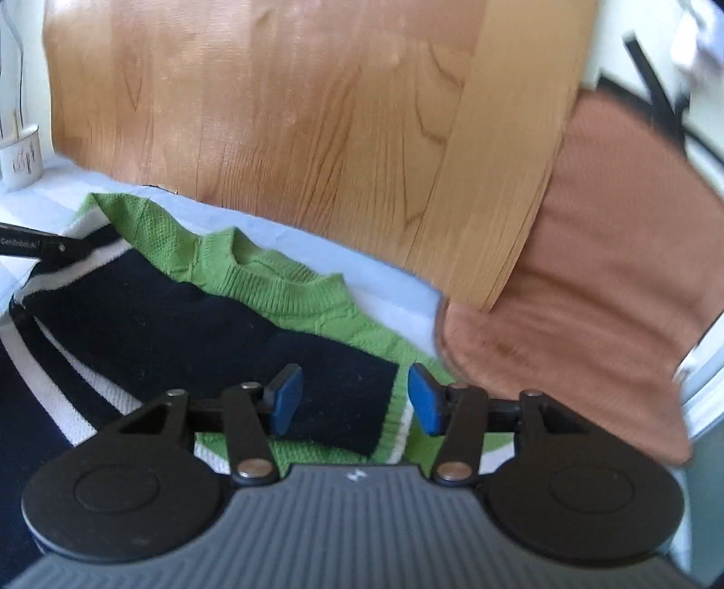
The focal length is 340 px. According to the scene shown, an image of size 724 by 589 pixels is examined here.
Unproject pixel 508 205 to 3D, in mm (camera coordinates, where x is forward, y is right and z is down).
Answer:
(181, 89, -57)

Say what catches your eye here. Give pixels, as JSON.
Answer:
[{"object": "navy sleeve", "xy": [335, 385]}]

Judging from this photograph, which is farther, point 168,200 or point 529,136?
point 168,200

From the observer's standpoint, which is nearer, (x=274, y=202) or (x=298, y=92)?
(x=298, y=92)

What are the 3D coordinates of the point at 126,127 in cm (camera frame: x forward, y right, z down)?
(24.1, -23.2, -17.2)

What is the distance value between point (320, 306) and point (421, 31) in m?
0.185

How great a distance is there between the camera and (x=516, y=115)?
0.497 feet

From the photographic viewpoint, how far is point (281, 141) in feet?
0.686

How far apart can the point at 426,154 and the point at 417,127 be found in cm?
1.7

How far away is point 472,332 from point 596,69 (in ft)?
0.648

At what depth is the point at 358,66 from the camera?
165mm

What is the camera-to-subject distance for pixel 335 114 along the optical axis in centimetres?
18.7

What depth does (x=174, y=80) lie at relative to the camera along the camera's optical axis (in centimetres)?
20.0

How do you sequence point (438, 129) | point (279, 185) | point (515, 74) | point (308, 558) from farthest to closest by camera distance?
point (279, 185), point (438, 129), point (515, 74), point (308, 558)

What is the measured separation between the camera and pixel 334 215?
22.8 cm

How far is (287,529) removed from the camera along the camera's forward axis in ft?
0.140

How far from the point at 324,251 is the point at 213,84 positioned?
161 mm

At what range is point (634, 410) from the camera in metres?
0.198
